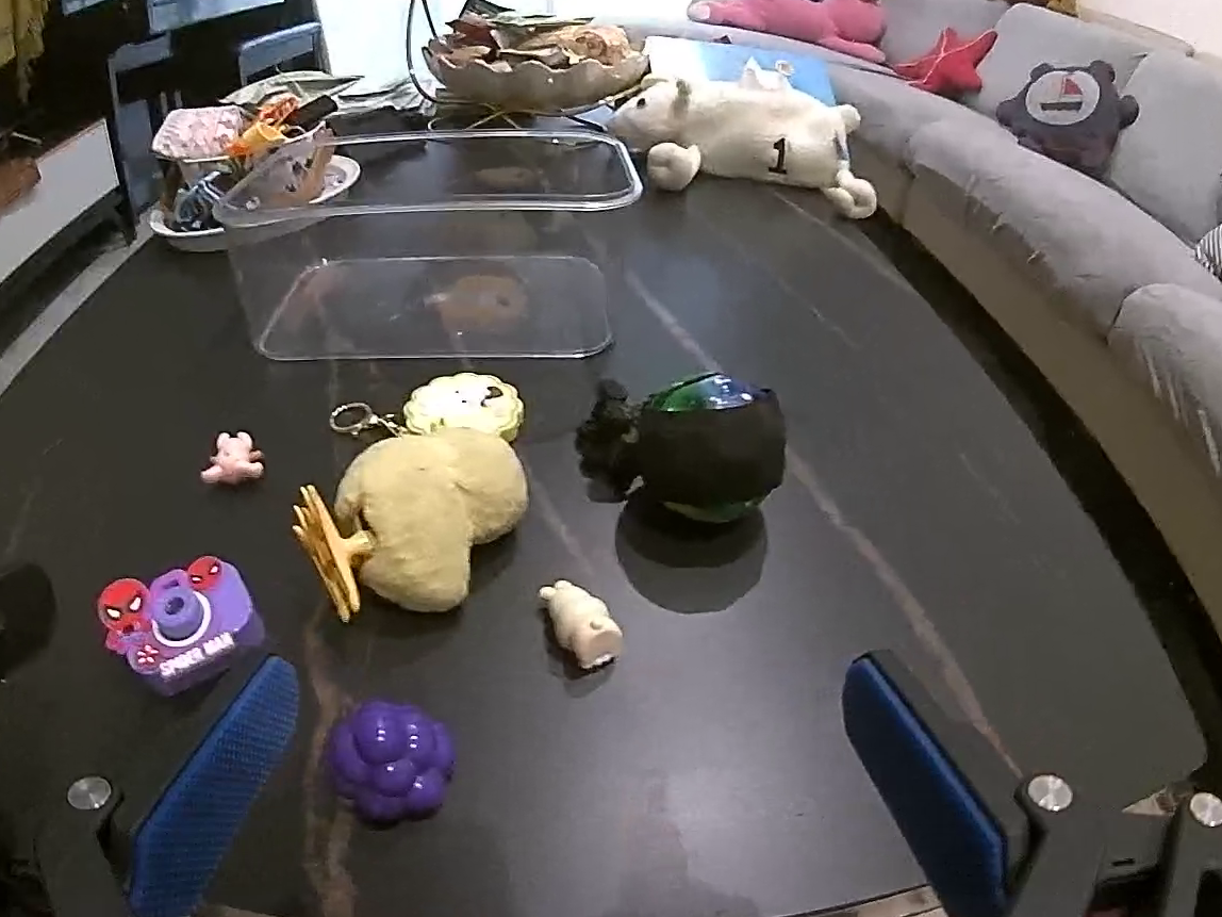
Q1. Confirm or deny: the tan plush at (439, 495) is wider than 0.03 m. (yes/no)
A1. yes

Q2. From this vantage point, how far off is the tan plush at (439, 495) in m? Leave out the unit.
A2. 0.224

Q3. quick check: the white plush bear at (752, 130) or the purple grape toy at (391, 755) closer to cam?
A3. purple grape toy

